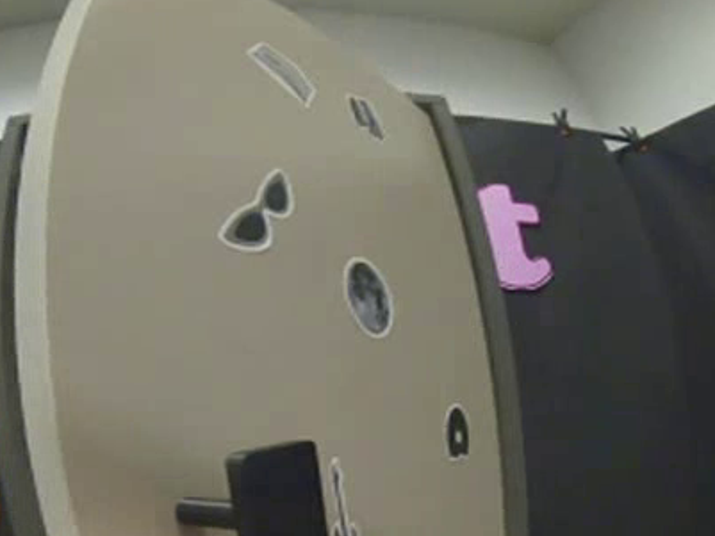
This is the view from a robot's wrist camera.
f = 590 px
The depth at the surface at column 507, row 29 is 2299 mm.
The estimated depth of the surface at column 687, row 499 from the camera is 1043 mm.
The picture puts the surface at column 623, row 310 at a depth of 1178 mm.
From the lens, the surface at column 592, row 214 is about 1259 mm away.
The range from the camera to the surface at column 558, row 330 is 1128 mm.
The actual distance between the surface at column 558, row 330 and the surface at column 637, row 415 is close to 282 mm.
